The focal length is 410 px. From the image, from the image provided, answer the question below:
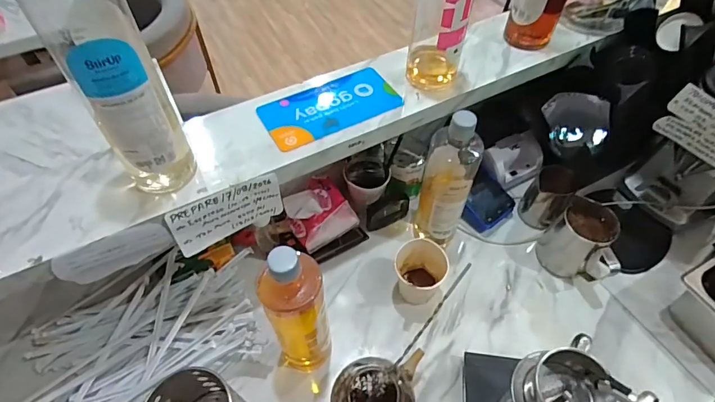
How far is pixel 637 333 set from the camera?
62.3 centimetres

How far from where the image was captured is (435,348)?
60.7 cm

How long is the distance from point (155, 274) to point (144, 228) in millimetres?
197

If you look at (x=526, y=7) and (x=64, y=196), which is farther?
(x=526, y=7)

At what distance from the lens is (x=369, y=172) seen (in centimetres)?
65.8

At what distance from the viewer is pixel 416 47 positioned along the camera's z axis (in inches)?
21.53

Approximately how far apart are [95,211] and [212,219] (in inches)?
4.78

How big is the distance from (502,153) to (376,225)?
0.840ft

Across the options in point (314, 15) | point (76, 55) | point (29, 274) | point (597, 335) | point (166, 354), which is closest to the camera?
point (76, 55)

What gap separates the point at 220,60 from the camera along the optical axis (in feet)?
7.495

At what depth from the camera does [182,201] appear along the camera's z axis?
1.490ft

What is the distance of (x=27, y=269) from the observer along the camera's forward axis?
40.5cm

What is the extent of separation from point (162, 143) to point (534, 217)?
0.607 m

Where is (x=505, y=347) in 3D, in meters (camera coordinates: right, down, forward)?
(0.217, 0.215, 0.607)

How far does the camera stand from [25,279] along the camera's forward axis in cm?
41.6

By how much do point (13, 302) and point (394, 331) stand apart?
1.761ft

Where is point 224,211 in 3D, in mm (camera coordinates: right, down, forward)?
(-155, 12, 482)

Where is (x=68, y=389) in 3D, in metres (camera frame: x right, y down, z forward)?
(-0.388, 0.254, 0.555)

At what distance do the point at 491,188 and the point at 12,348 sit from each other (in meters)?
0.789

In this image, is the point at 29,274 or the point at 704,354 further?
the point at 704,354

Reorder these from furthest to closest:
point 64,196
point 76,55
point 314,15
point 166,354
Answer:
point 314,15
point 166,354
point 64,196
point 76,55

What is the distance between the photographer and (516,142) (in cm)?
74.8

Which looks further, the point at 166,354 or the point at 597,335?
the point at 597,335
